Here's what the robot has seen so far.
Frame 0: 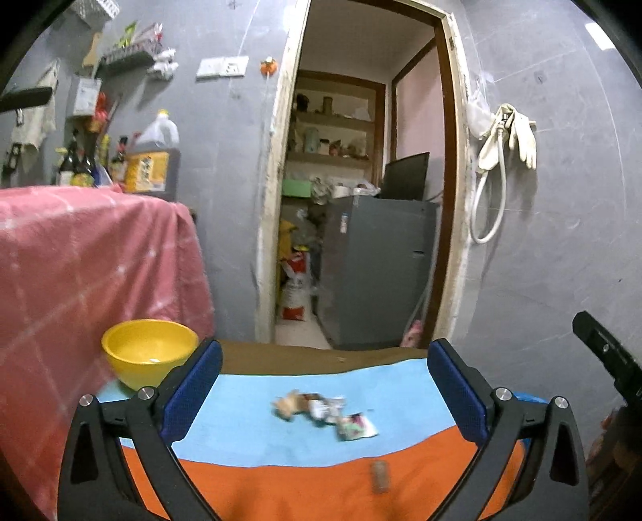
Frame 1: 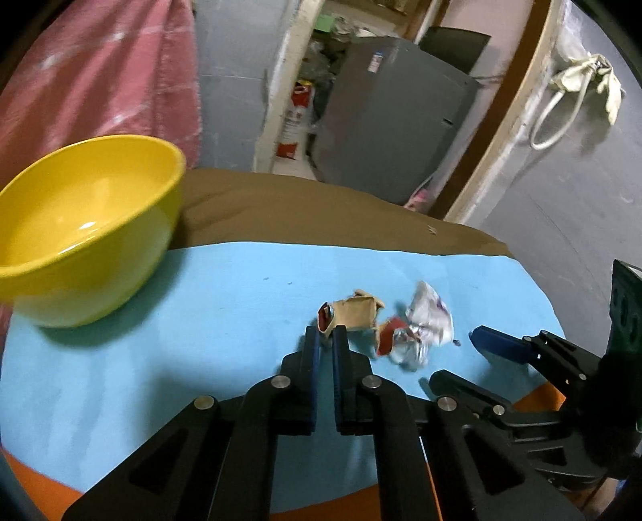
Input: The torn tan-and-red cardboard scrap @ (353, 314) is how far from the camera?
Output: approx. 5.1 inches
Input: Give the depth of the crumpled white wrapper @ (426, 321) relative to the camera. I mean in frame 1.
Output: approx. 5.3 inches
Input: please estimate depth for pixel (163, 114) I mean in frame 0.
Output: approx. 17.0 inches
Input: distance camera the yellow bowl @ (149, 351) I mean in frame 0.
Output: approx. 11.7 inches
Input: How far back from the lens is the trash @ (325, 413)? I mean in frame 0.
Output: approx. 9.7 inches
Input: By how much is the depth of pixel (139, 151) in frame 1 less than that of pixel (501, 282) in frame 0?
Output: 25.0 inches
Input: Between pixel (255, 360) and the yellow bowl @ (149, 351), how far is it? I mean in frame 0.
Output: approx. 6.9 inches
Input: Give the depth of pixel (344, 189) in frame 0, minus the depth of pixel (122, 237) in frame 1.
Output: 74.6 inches
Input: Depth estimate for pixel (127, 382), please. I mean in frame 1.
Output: approx. 3.1 inches
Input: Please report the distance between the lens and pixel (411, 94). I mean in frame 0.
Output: approx. 55.9 inches
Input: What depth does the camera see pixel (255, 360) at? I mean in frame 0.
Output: approx. 14.0 inches
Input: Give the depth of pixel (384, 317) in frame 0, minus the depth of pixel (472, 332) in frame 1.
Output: 43.8 inches
